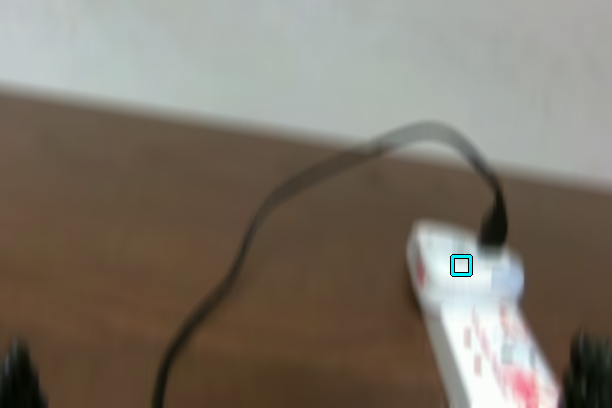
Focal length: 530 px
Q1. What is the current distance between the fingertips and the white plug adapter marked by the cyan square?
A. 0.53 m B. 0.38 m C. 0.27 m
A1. C.

